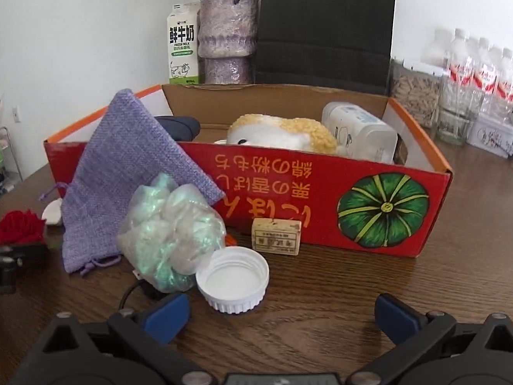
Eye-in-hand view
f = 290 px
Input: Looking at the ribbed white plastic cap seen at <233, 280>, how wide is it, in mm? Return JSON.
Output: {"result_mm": 40}
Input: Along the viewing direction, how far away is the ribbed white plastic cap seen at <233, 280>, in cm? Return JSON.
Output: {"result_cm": 15.4}
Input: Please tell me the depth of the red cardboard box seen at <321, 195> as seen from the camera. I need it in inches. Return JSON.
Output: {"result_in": 6.9}
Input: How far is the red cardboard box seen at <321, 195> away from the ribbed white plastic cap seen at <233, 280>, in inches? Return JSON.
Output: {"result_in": 2.9}
